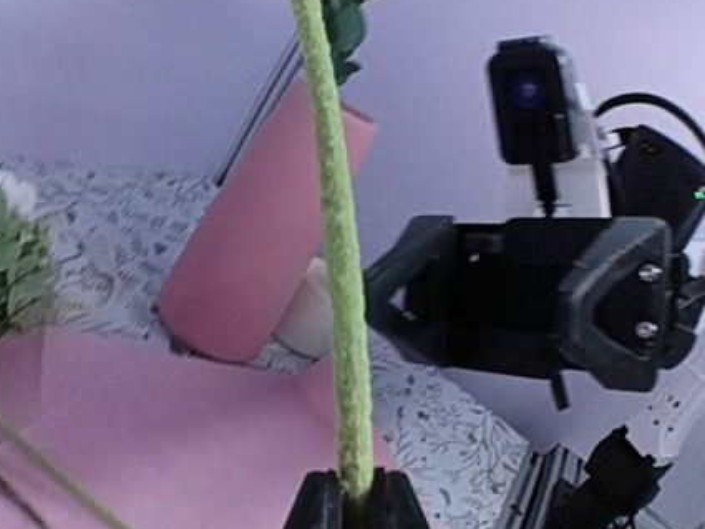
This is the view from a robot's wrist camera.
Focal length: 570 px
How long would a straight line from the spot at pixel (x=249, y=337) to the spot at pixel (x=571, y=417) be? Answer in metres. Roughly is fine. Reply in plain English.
Straight-line distance, the spot at pixel (x=249, y=337) to the spot at pixel (x=571, y=417): 0.53 metres.
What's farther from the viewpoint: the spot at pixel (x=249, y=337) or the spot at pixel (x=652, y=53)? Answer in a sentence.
Between the spot at pixel (x=249, y=337) and the spot at pixel (x=652, y=53), the more distant from the lens is the spot at pixel (x=652, y=53).
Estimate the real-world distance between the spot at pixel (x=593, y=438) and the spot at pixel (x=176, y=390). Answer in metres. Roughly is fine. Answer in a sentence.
The distance separating the spot at pixel (x=593, y=438) and the spot at pixel (x=176, y=390) is roughly 0.63 metres.
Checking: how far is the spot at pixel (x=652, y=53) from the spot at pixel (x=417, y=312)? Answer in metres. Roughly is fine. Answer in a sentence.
The distance of the spot at pixel (x=652, y=53) from the spot at pixel (x=417, y=312) is about 0.69 metres.
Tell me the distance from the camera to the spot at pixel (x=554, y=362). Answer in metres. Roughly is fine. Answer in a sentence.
As far as I can tell, the spot at pixel (x=554, y=362) is 0.22 metres from the camera.
